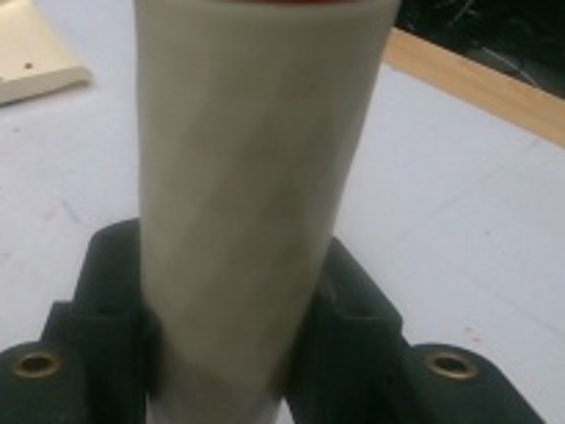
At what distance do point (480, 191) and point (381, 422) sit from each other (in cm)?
33.0

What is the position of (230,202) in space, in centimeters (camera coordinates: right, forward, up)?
(-0.6, 7.0, 0.1)

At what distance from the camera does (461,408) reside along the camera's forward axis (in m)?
0.068

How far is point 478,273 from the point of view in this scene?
337 millimetres

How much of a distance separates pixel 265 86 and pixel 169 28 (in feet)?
0.037

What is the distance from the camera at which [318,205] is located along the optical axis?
7.5cm

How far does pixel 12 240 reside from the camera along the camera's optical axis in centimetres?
31.0

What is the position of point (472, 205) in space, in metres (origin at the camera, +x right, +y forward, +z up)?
(0.108, 0.380, 0.003)

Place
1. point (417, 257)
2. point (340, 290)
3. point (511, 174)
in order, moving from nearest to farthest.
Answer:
point (340, 290)
point (417, 257)
point (511, 174)

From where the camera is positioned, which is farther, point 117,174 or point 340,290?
point 117,174

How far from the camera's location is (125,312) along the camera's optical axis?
7.6 cm

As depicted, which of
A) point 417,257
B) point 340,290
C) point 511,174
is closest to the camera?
point 340,290

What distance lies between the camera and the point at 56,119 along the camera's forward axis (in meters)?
0.401

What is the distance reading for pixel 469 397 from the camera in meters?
0.070

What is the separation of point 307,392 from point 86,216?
273 millimetres

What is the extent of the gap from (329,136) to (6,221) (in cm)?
29.8

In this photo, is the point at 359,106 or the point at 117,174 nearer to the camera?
the point at 359,106

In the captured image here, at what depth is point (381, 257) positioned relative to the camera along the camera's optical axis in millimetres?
337

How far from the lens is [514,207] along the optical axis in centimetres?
38.3

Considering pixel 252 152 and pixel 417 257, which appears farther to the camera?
pixel 417 257

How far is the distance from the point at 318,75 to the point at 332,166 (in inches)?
0.49

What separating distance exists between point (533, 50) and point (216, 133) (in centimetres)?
204.6

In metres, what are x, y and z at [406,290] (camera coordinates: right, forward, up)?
(0.061, 0.322, -0.041)
